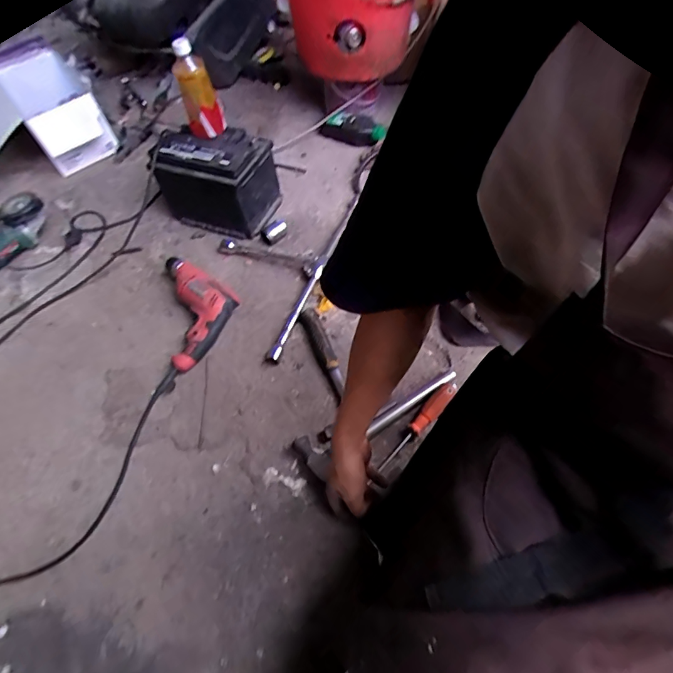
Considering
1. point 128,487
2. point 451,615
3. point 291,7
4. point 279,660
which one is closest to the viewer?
point 451,615

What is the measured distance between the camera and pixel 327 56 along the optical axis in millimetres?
1076

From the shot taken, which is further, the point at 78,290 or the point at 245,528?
the point at 78,290

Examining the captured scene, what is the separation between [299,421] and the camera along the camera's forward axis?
0.807m

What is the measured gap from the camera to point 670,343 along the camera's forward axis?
0.238 meters

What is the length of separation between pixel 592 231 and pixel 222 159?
878 mm

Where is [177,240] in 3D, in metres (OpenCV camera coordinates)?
(-0.394, -0.237, 1.092)

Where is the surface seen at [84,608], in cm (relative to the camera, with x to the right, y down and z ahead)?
(-37.6, 40.7, 65.9)

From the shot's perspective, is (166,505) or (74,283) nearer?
(166,505)

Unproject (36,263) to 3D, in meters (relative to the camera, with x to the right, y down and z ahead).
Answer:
(-0.700, -0.170, 1.026)

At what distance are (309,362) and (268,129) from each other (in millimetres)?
872

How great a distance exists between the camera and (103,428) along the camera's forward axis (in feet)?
2.699

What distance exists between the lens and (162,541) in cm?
70.2

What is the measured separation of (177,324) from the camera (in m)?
0.971

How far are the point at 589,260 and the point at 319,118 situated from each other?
1.214 metres

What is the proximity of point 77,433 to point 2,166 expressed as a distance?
712mm

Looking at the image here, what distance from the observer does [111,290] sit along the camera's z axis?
101.2 centimetres

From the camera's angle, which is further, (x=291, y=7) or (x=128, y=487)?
(x=291, y=7)

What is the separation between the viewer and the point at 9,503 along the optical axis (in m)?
0.754

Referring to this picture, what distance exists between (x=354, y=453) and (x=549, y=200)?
1.398 ft

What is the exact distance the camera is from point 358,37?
1.021 m

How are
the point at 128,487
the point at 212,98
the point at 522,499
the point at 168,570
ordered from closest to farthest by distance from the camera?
the point at 522,499
the point at 168,570
the point at 128,487
the point at 212,98

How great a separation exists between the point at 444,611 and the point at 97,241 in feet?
3.591
